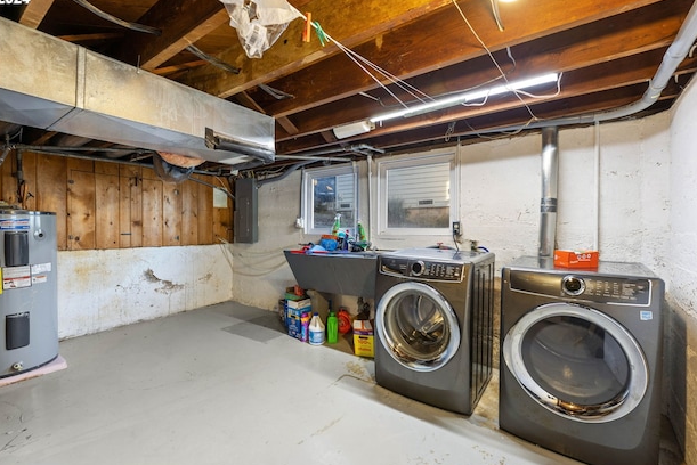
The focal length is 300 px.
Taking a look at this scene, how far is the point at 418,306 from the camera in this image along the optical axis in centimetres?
224

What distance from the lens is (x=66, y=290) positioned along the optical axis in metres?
3.07

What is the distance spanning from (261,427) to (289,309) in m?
1.52

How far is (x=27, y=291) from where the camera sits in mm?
2290

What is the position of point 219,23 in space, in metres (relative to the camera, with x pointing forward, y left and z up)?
(1.18, 0.51, 0.83)

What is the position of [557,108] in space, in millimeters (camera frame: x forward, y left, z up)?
(2140, -1476, 876)

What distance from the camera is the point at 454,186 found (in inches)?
109

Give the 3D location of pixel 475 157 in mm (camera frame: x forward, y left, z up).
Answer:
(2660, -1117, 660)

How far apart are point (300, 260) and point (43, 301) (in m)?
2.10

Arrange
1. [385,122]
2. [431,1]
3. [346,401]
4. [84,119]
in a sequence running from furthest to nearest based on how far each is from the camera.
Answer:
[385,122] > [346,401] > [84,119] > [431,1]

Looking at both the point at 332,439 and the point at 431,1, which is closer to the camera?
the point at 431,1

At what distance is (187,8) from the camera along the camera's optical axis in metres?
1.23

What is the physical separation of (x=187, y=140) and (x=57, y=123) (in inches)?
24.1

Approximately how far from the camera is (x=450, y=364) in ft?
6.25

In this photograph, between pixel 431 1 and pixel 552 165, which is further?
pixel 552 165

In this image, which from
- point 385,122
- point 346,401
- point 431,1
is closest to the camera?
point 431,1

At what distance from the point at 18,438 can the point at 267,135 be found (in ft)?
7.60

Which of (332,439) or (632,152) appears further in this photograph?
(632,152)

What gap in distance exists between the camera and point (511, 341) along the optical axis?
1.69m

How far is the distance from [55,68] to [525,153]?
2952 mm

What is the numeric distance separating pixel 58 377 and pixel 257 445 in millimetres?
1867

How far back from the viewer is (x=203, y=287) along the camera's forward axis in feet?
13.9

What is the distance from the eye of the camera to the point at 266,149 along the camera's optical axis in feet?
7.21
